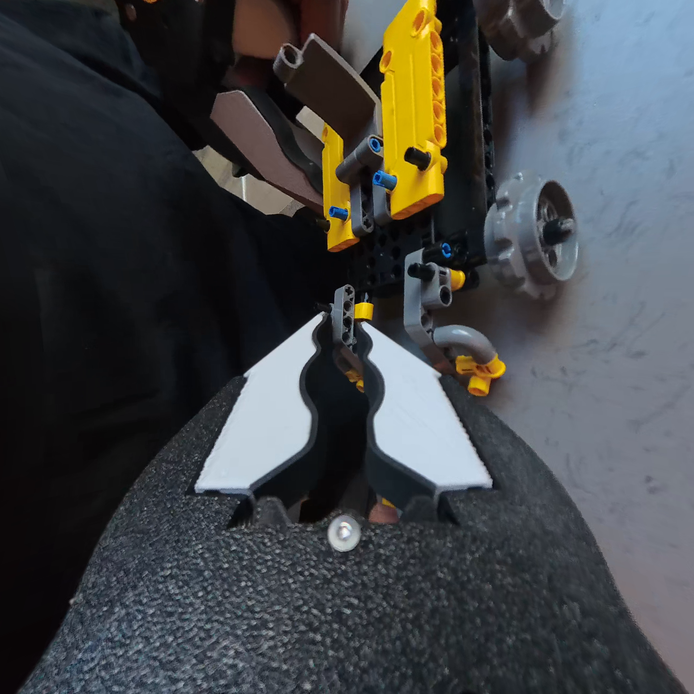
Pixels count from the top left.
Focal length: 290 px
Operator: Nearer to camera: point [356, 363], or point [605, 398]? Tell me briefly.
Robot: I'd say point [605, 398].
Operator: Could you figure out which of point [233, 232] and point [662, 47] is farther away? Tell me briefly.
Robot: That would be point [233, 232].
Operator: Seen from the camera, which is farther off, point [608, 208] or point [335, 356]? Tell me briefly.
Robot: Farther: point [335, 356]
Operator: Give the depth of point [60, 612] relative to the camera. Tell me briefly.
Robot: Depth: 157 mm.
Operator: Tell me how far it is between point [605, 398] and point [233, 232]. Tell me briefly.
Robot: Straight line: 256 mm.
